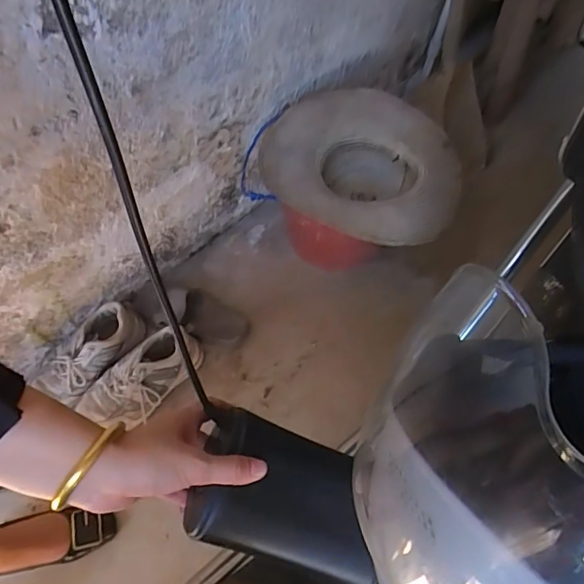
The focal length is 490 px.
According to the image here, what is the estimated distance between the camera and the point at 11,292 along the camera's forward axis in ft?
2.571

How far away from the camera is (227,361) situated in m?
0.990

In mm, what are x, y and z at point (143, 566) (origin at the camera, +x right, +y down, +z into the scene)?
(-236, 438, 775)

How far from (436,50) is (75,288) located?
1243 mm

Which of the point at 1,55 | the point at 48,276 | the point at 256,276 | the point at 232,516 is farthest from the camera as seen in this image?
the point at 256,276

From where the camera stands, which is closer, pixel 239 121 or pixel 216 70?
pixel 216 70

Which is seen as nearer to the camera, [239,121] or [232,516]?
[232,516]

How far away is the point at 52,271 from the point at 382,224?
22.25 inches

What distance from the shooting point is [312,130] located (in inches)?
39.53

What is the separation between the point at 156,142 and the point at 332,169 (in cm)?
37.5

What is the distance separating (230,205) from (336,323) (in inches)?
14.32

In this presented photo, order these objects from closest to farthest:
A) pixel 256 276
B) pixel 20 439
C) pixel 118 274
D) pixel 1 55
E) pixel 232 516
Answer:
pixel 20 439
pixel 232 516
pixel 1 55
pixel 118 274
pixel 256 276

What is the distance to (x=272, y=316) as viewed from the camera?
1.101m

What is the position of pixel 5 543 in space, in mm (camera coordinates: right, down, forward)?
(-419, 368, 712)

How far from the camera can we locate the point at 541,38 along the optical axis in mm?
1339

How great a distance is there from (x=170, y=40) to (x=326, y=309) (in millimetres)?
612

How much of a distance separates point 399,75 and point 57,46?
3.401ft

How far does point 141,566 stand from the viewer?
2.544ft

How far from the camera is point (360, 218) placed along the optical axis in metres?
0.847

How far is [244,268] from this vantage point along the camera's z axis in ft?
3.681

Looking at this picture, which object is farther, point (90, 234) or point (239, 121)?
point (239, 121)

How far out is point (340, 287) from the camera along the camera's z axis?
3.643 ft

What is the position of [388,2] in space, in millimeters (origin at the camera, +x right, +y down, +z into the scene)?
(226, -677, 1139)
